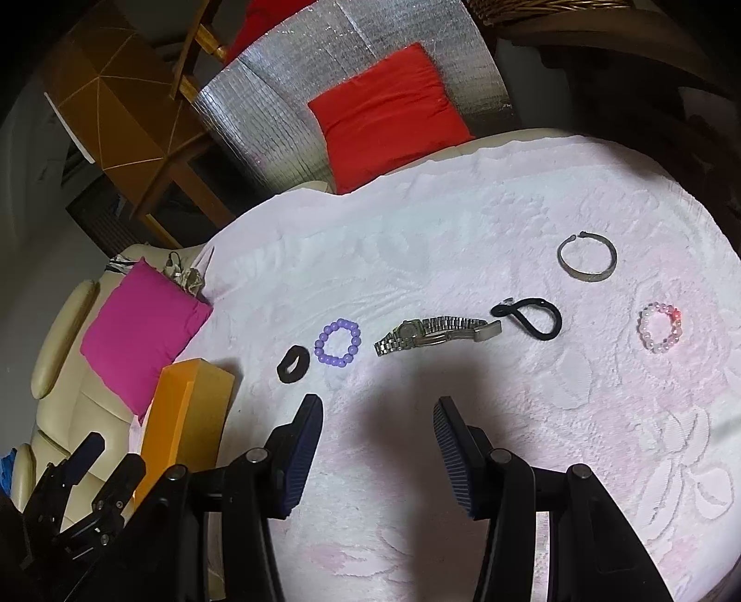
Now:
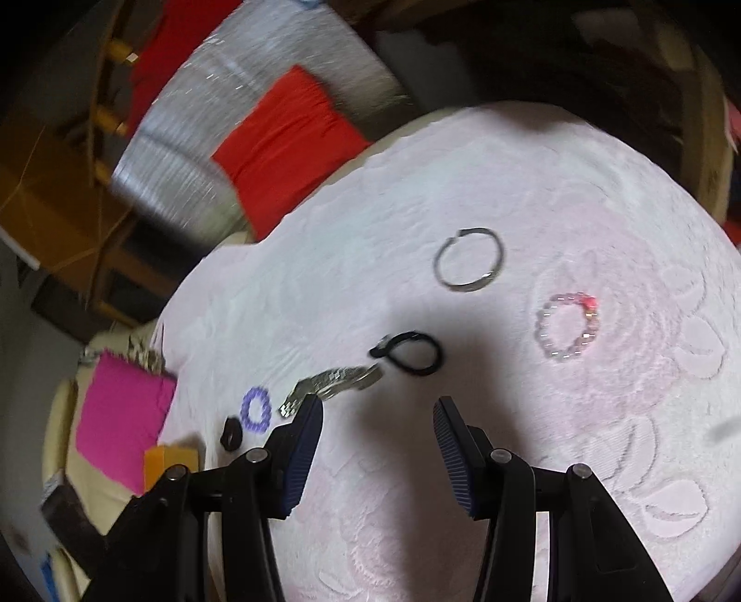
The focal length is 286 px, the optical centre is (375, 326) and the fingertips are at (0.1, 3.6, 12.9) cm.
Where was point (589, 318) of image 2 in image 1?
[675, 327]
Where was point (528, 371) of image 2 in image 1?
[630, 354]
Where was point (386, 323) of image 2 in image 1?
[508, 289]
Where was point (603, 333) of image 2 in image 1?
[682, 340]
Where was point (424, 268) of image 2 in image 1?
[548, 253]
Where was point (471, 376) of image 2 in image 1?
[586, 348]
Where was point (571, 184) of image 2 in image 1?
[666, 227]
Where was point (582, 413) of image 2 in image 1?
[665, 395]
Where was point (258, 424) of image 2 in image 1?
[338, 358]
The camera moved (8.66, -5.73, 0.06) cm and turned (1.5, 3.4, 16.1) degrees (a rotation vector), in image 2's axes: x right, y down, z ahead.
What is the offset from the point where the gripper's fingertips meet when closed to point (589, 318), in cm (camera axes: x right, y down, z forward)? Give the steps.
Same point in image 1: (675, 327)
Lens distortion: too large to triangulate
Depth by eye ≈ 14.7 cm
Right of the camera ≈ 14.0 cm
Down from the camera ≈ -0.5 cm
Offset = (right, down, depth) - fingertips = (14.0, -0.5, 14.7) - (0.1, 3.6, 12.9) = (13.9, -4.1, 1.8) cm
Between the fingers? no
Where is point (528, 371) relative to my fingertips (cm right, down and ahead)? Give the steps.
Same point in image 1: (630, 354)
Lens distortion: too large to triangulate
Depth by eye ≈ 16.2 cm
Right of the camera ≈ 9.8 cm
Down from the camera ≈ 2.9 cm
Offset = (right, down, depth) - fingertips = (9.8, 2.9, 16.2) - (0.1, 3.6, 12.9) = (9.7, -0.7, 3.3) cm
Between the fingers? no
